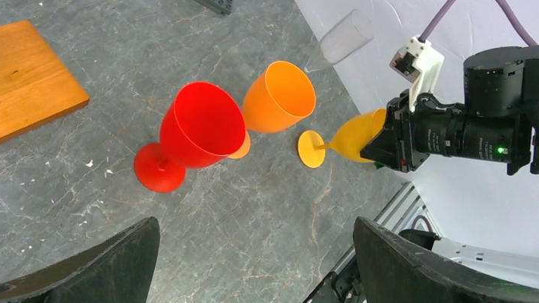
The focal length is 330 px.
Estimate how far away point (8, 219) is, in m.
0.357
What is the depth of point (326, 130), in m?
0.711
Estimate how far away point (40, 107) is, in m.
0.388
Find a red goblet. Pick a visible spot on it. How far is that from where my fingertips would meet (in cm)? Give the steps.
Where the fingertips would meet: pixel (258, 224), depth: about 14.9 cm
Red goblet: pixel (202, 129), depth: about 39.5 cm
Forward = object depth - fingertip depth = 39.5 - 14.9 = 24.6 cm
Right of the fingertips: about -7.1 cm
Down from the fingertips: about -8.3 cm
Total distance = sqrt(forward^2 + right^2 + down^2) = sqrt(24.6^2 + (-7.1)^2 + (-8.3)^2) = 26.9 cm
